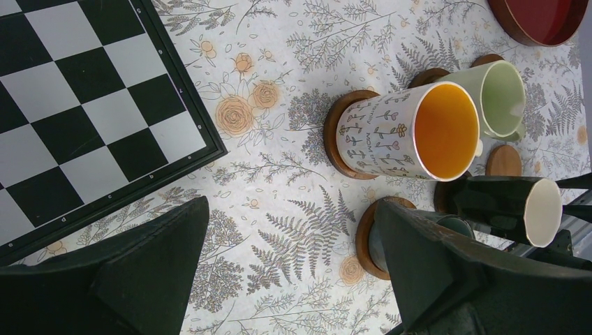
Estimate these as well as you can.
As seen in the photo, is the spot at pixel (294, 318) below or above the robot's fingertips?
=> In the photo, the spot at pixel (294, 318) is below the robot's fingertips.
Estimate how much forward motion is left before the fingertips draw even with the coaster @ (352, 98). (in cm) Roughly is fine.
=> Close to 21 centimeters.
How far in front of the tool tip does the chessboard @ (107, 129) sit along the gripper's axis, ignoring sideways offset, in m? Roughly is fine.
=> Something like 0.10 meters.
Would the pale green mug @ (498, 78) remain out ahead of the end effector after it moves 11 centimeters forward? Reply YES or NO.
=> YES
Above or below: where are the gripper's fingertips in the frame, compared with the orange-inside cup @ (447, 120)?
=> In the frame, the gripper's fingertips are below the orange-inside cup @ (447, 120).
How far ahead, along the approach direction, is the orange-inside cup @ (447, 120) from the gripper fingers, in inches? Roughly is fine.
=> Approximately 6 inches.
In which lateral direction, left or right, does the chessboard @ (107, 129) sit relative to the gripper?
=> Left for the chessboard @ (107, 129).
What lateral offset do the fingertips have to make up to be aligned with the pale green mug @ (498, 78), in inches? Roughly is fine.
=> Just about 10 inches right.
